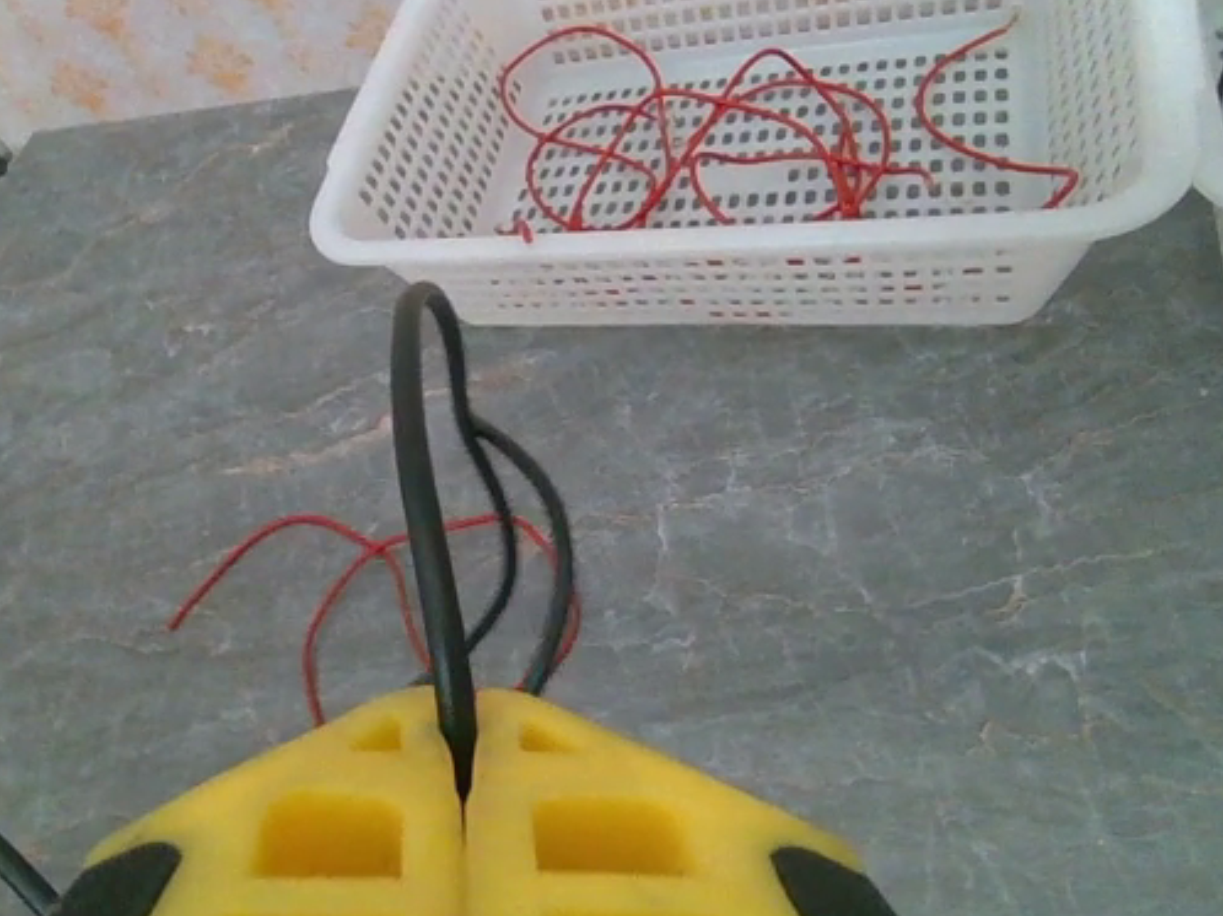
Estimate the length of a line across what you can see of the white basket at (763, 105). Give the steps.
True size ≈ 35.0 cm
Opposite edges: (325, 181), (1194, 32)
Size in the image = √((1194 - 325)² + (181 - 32)²) = 882 px
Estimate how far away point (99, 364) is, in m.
0.620
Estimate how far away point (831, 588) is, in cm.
38.0
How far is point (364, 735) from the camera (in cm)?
8.0
